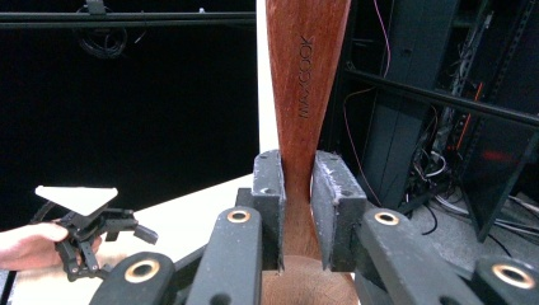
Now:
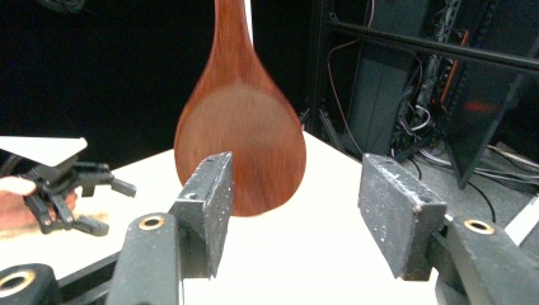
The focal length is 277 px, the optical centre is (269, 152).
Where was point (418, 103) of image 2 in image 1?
[434, 149]
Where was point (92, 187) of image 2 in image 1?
[116, 232]
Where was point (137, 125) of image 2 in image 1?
[157, 159]
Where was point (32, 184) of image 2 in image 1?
[65, 231]
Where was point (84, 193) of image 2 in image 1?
[108, 238]
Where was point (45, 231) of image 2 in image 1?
[71, 279]
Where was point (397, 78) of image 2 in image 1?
[412, 125]
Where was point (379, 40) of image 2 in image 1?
[394, 89]
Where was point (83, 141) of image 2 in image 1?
[114, 190]
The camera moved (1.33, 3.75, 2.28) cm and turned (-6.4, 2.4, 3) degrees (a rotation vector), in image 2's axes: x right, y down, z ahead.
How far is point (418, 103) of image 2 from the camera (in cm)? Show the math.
In image 1: (434, 149)
Lens distortion: small
Without the rotation = (434, 149) rotated by (6.4, -2.4, -3) degrees = (419, 110)
Parallax in y = 110 − 103 = 7 px, too small to triangulate
Depth ≈ 151.8 cm
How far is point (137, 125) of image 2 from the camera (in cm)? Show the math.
In image 1: (157, 159)
Lens distortion: small
Without the rotation = (157, 159) rotated by (6.4, -2.4, -3) degrees = (143, 134)
Parallax in y = 134 − 125 = 9 px, too small to triangulate
Depth ≈ 110.6 cm
